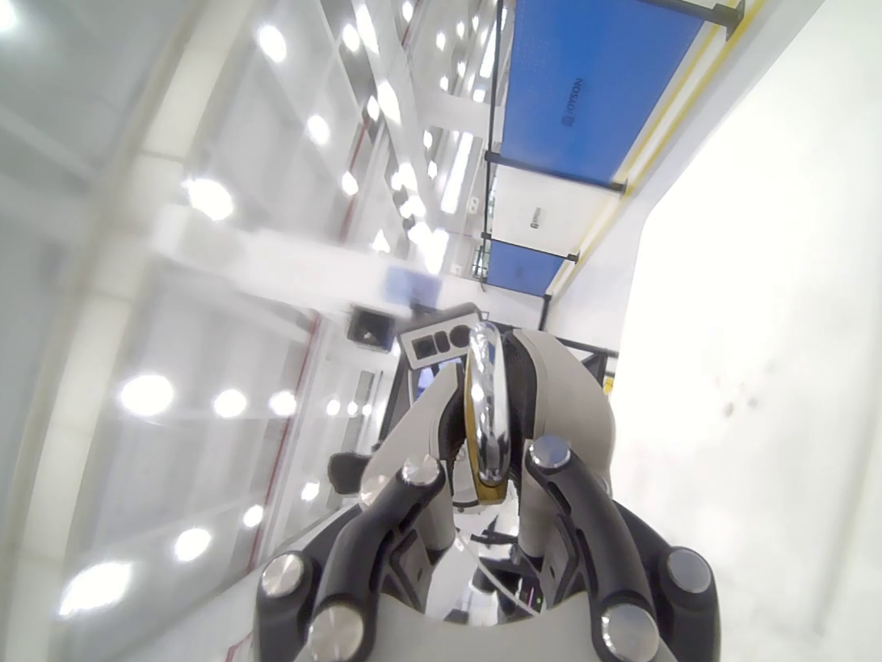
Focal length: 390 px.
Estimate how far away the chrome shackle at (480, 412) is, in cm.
10.4
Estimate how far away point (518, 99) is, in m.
2.538
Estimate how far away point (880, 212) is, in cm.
19.5
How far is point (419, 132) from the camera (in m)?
4.514
